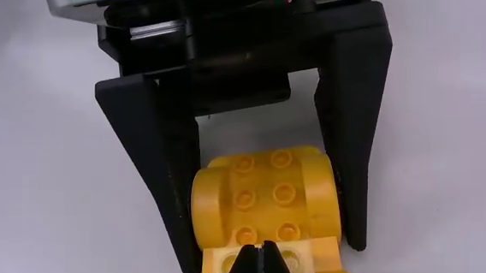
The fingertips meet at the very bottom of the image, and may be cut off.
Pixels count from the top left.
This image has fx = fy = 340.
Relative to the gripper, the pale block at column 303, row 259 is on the right.
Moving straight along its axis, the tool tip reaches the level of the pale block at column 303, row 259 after 7 millimetres.
